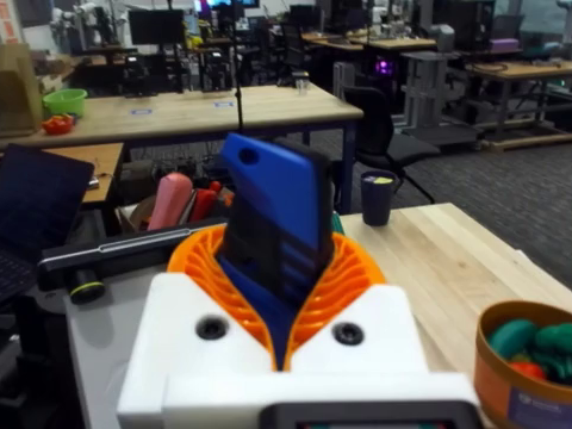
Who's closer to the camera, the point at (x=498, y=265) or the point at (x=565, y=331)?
point at (x=565, y=331)

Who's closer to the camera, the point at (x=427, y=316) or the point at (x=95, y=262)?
point at (x=95, y=262)

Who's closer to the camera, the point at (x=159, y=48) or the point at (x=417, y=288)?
point at (x=417, y=288)

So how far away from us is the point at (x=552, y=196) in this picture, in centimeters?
313.2

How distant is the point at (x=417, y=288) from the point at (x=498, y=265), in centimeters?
17.7

